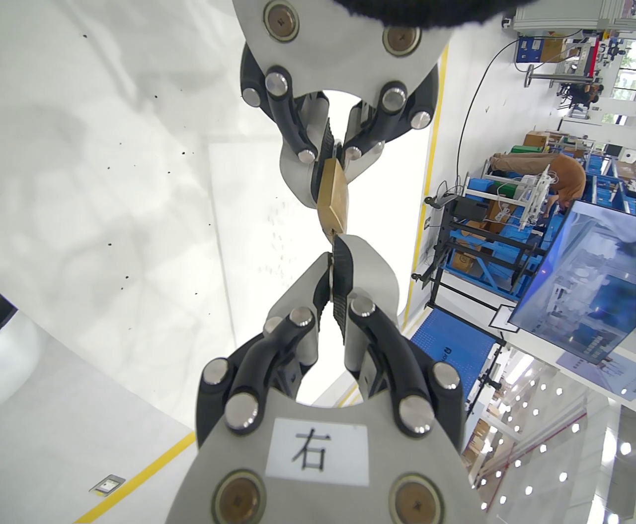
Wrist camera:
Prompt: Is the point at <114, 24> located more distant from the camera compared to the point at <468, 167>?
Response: no

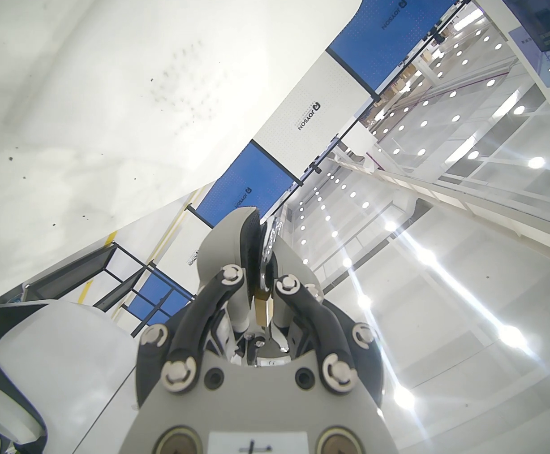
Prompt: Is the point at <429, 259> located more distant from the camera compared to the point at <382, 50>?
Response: yes

